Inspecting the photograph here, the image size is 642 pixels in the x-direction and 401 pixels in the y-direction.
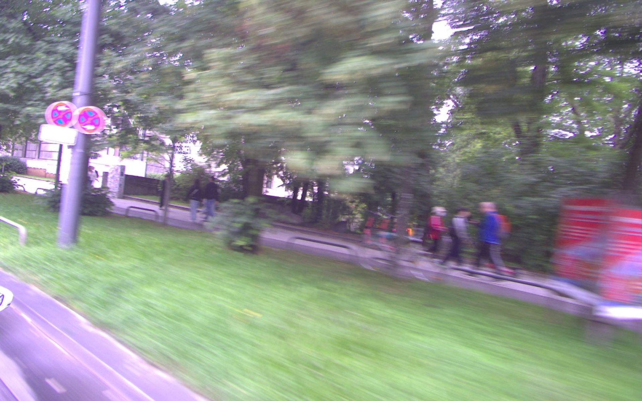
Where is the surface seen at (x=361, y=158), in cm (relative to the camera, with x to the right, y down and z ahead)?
(41, -51, 344)

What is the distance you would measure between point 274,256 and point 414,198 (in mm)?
6850

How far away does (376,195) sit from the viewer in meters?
12.0

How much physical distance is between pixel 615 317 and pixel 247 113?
4599 millimetres

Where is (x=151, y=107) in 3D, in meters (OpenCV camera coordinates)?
(-4.32, -2.48, 8.33)

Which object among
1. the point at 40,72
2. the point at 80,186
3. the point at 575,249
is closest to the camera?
the point at 575,249

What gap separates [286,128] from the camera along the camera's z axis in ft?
10.7

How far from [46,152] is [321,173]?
194ft

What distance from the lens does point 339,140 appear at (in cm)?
309

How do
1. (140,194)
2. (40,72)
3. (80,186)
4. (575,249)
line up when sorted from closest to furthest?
1. (575,249)
2. (80,186)
3. (40,72)
4. (140,194)

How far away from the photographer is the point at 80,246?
5.54 meters

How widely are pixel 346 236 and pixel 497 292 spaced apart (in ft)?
24.3

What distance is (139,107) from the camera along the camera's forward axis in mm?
8107

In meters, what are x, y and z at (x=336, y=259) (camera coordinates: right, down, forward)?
(0.32, 1.10, 7.51)

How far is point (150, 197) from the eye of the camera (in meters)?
21.2

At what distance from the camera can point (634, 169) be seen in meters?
3.76

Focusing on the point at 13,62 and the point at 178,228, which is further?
the point at 178,228

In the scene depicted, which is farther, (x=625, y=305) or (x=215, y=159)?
(x=215, y=159)

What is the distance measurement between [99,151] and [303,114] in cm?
650

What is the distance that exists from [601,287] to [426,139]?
8.27 ft

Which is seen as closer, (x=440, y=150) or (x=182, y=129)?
(x=440, y=150)

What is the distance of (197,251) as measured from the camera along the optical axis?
257 inches

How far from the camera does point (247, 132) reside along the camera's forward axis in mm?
3253
